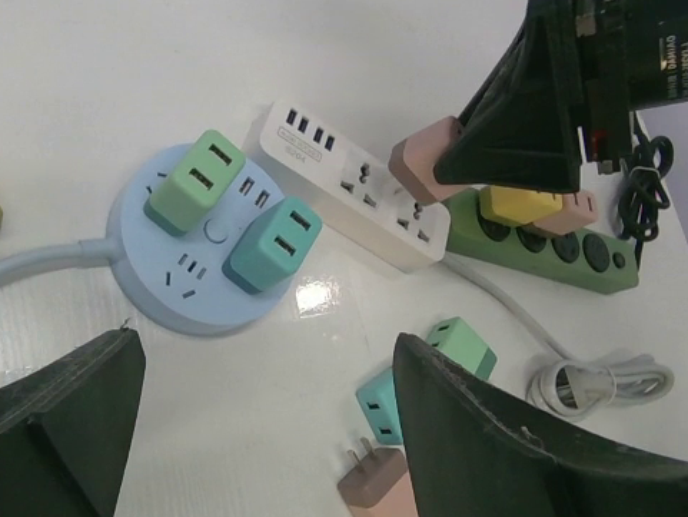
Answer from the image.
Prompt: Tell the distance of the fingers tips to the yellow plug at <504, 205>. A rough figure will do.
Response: 0.32 m.

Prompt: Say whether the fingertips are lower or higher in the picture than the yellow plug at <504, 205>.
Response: Lower.

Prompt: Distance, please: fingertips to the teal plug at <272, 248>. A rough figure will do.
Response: 0.13 m.

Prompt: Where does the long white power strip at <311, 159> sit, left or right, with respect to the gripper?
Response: Right.

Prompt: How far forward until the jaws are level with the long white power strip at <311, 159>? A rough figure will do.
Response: 0.20 m.

